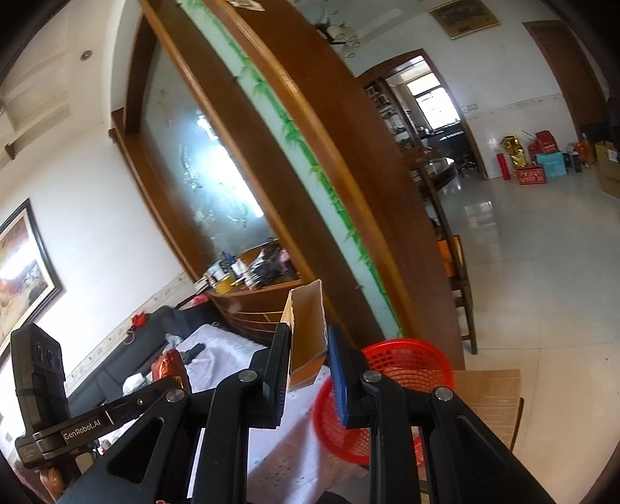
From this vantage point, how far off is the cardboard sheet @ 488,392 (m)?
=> ~0.314 m
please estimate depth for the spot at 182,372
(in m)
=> ~0.173 m
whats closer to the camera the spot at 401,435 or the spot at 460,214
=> the spot at 401,435
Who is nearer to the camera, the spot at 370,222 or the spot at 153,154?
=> the spot at 370,222
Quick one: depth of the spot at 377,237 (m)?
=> ~0.437 m
